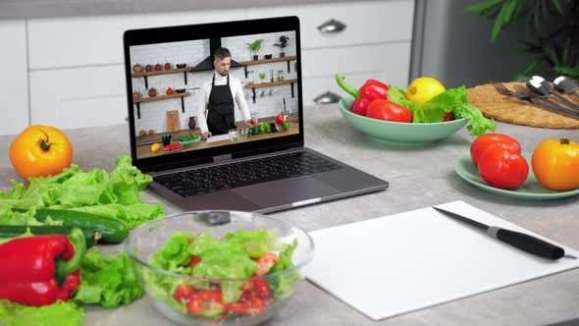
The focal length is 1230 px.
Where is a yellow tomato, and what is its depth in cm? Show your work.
Location: (40, 151)
Edge pixels: (10, 157), (72, 146)
Size in the image = sqrt((72 - 10)**2 + (157 - 146)**2) = 63 px
Real size ~ 9.1 cm
Distance from the camera = focal length * real size / size in the image = 1230 * 9.1 / 63 = 177.7 cm
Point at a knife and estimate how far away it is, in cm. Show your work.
Location: (513, 238)
Edge pixels: (432, 207), (563, 255)
Size in the image = sqrt((563 - 432)**2 + (255 - 207)**2) = 140 px
Real size ~ 18.3 cm
Distance from the camera = focal length * real size / size in the image = 1230 * 18.3 / 140 = 160.8 cm
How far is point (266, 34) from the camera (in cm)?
192.2
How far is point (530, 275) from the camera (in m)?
1.554
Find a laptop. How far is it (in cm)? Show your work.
Location: (237, 136)
Edge pixels: (124, 36), (332, 199)
Size in the image = sqrt((332 - 124)**2 + (199 - 36)**2) = 264 px
Real size ~ 40.0 cm
Distance from the camera = focal length * real size / size in the image = 1230 * 40.0 / 264 = 186.4 cm
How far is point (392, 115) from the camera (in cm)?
202.0
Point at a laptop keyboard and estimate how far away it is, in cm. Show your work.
Location: (243, 173)
Edge pixels: (159, 183), (338, 165)
Size in the image = sqrt((338 - 159)**2 + (183 - 165)**2) = 180 px
Real size ~ 27.1 cm
Distance from the camera = focal length * real size / size in the image = 1230 * 27.1 / 180 = 185.2 cm
